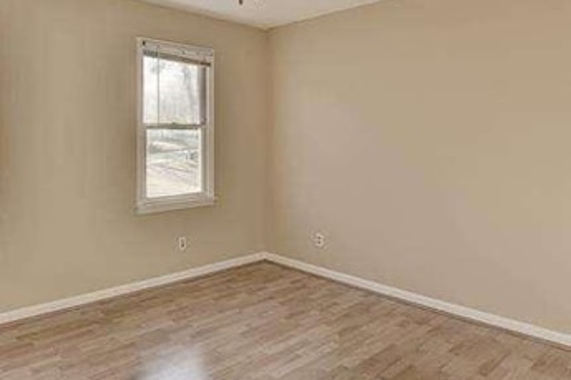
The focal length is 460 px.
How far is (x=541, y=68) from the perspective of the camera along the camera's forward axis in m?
3.49

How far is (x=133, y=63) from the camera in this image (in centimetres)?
387

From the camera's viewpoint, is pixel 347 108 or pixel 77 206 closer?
pixel 77 206

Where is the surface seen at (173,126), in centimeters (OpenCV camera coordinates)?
(-109, -61, 429)

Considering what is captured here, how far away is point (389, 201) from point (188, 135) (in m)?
1.98

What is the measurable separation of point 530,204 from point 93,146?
3.36 m

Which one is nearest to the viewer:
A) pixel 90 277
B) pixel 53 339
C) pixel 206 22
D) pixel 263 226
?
pixel 53 339

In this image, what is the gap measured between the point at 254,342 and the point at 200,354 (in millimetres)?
404

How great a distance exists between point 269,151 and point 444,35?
2.19 m

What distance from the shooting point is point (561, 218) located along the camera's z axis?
3537mm

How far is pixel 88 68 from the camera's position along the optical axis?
3.56 metres

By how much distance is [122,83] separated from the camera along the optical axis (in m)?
3.80

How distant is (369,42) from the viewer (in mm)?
4326

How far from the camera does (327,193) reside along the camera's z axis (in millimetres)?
4789

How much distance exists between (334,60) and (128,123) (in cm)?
212

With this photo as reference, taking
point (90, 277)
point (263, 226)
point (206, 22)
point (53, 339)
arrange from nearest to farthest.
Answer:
1. point (53, 339)
2. point (90, 277)
3. point (206, 22)
4. point (263, 226)

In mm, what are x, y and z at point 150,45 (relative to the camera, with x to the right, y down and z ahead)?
(-1249, -1328, 3974)

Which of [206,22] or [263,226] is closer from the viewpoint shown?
[206,22]

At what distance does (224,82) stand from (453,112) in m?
2.19

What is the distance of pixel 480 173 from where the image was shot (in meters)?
3.85

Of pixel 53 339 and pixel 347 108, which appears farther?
pixel 347 108

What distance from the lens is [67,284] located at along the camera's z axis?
3.63 m

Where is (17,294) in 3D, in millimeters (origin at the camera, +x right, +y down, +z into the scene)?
(-2050, 797, 3341)
